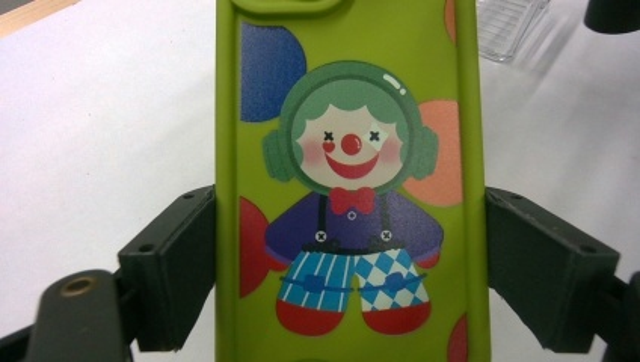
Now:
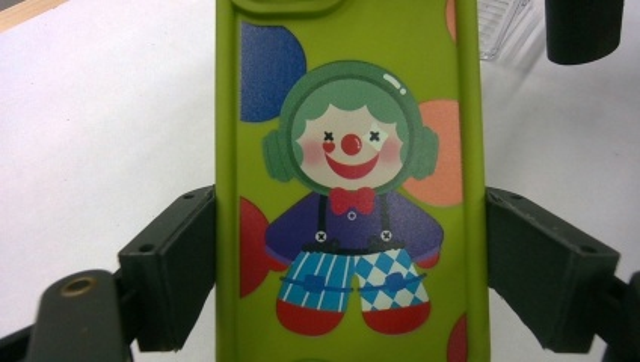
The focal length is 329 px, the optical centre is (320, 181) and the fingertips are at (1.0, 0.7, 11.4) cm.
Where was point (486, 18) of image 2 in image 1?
[503, 21]
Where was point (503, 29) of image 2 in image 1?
[520, 32]
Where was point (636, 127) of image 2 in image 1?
out of view
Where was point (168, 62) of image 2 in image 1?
[185, 60]
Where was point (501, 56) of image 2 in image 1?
[518, 58]
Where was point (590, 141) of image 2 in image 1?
[607, 144]
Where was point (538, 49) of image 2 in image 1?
[554, 51]
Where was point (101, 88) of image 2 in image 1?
[119, 83]
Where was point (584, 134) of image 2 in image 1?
[601, 138]
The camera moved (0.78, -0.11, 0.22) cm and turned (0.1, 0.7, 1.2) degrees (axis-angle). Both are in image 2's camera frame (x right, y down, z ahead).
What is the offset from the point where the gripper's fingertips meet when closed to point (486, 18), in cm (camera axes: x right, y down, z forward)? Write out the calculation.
In image 1: (503, 21)
Lens distortion: small
Without the rotation = (503, 21) rotated by (-0.1, -0.7, -1.2) degrees = (494, 19)
Parallax in x = 494 - 486 = 8 px, too small to triangulate
Estimated depth ≈ 26.9 cm
Right of the camera ≈ 13.8 cm
Down from the camera ≈ -13.5 cm
Offset = (right, down, depth) - fingertips = (13.8, -13.5, 26.9) - (1.0, 0.7, 11.4) = (12.8, -14.2, 15.5) cm
Between the fingers? no
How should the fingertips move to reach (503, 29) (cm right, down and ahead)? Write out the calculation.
In image 1: (520, 32)
Lens distortion: small
Without the rotation = (520, 32) rotated by (-0.1, -0.7, -1.2) degrees = (511, 30)
Parallax in x = 511 - 503 = 8 px, too small to triangulate
Estimated depth ≈ 24.1 cm
Right of the camera ≈ 13.6 cm
Down from the camera ≈ -11.3 cm
Offset = (right, down, depth) - fingertips = (13.6, -11.3, 24.1) - (1.0, 0.7, 11.4) = (12.6, -12.0, 12.7) cm
Between the fingers? no
